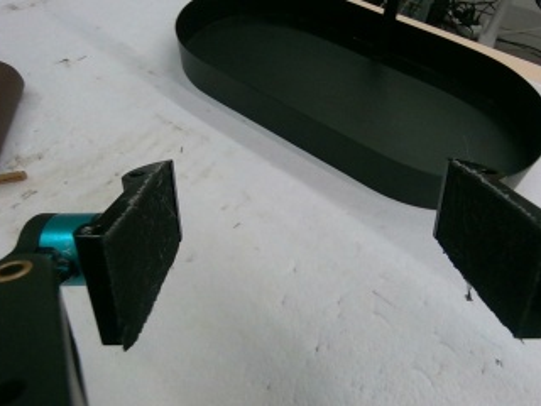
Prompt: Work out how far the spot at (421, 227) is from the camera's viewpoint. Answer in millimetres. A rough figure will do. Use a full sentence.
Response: The distance from the camera to the spot at (421, 227) is 215 millimetres.

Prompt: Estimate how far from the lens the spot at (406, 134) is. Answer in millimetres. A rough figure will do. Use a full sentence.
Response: The camera sees the spot at (406, 134) at a depth of 266 millimetres.

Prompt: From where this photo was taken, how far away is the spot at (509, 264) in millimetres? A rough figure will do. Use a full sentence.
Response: The z-distance from the camera to the spot at (509, 264) is 80 millimetres.

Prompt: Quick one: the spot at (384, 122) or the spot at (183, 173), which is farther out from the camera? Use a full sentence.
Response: Of the spot at (183, 173) and the spot at (384, 122), the more remote from the camera is the spot at (384, 122).

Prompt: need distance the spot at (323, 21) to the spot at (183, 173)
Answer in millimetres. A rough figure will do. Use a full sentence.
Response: The spot at (323, 21) and the spot at (183, 173) are 216 millimetres apart.

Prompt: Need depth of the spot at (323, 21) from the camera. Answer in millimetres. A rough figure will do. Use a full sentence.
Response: The distance from the camera to the spot at (323, 21) is 345 millimetres.

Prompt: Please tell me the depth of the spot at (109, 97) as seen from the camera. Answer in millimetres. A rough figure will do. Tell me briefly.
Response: The camera depth at the spot at (109, 97) is 281 millimetres.

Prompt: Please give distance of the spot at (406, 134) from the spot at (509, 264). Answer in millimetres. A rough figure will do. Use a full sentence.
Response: A string stretched from the spot at (406, 134) to the spot at (509, 264) would measure 202 millimetres.

